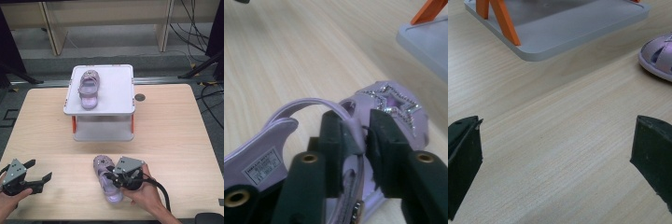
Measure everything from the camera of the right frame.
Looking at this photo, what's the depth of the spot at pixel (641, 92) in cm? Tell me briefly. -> Roughly 21.7 cm.
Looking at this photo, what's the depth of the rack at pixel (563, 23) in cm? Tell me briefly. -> Roughly 30.7 cm.
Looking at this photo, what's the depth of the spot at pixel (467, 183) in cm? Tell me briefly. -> Roughly 7.9 cm.
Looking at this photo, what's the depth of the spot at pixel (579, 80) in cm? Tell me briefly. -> Roughly 22.7 cm.
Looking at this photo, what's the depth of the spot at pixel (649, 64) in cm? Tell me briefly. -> Roughly 22.5 cm.
